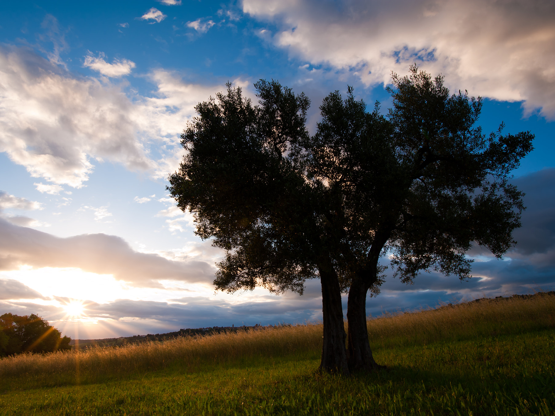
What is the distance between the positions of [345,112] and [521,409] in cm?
1135

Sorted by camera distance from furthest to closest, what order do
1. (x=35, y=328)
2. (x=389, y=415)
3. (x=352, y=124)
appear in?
(x=35, y=328) → (x=352, y=124) → (x=389, y=415)

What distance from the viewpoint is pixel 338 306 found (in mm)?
13803

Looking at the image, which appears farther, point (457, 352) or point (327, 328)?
point (457, 352)

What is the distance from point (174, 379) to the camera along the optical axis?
733 inches

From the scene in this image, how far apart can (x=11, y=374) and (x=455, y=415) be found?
31886 mm

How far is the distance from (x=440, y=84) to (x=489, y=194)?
20.3 feet

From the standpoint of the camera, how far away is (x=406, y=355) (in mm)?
17544

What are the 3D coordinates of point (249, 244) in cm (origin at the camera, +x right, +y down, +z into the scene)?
(-124, 158, 1331)

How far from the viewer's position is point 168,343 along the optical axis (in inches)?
1075

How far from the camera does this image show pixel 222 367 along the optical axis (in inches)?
900

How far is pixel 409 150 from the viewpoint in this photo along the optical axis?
619 inches

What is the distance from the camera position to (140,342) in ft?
95.3

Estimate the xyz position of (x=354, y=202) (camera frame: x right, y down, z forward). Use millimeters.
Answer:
(3326, -228, 13218)

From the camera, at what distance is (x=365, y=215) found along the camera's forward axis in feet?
41.7

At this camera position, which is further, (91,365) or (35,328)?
(35,328)

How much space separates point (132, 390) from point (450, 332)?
74.1ft

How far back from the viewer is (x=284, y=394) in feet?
34.6

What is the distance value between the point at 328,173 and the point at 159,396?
12.2 meters

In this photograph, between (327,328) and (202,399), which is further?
(327,328)

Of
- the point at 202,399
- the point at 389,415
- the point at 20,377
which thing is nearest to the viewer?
the point at 389,415

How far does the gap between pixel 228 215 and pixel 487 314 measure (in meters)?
25.0

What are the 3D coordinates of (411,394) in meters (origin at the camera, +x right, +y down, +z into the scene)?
(4.04, 5.63, 9.25)
